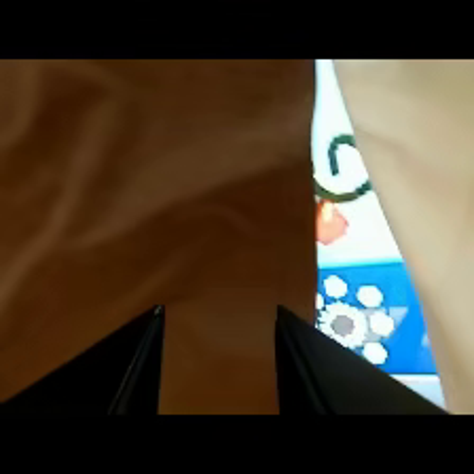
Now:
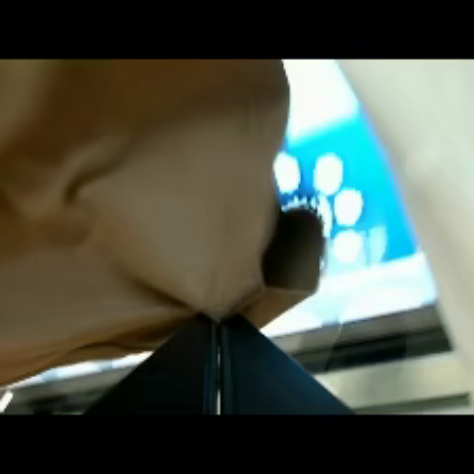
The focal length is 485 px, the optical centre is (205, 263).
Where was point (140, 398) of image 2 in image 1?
on the gripper
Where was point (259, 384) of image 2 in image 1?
on the gripper
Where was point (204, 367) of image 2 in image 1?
on the gripper
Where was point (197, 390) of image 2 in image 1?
on the gripper
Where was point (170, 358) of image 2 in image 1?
on the gripper
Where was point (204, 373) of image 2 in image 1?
on the gripper
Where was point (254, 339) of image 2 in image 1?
on the gripper
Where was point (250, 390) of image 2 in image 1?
on the gripper
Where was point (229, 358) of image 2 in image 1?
on the gripper
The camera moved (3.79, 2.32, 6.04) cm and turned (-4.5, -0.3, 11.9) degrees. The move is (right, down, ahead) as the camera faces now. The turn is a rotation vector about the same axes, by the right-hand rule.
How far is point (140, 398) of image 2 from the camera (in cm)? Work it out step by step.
In image 1: it moves with the camera, so can't triangulate
Depth by eye ≈ 10.2 cm
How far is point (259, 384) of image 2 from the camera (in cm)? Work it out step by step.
In image 1: it moves with the camera, so can't triangulate
Depth by eye ≈ 10.9 cm
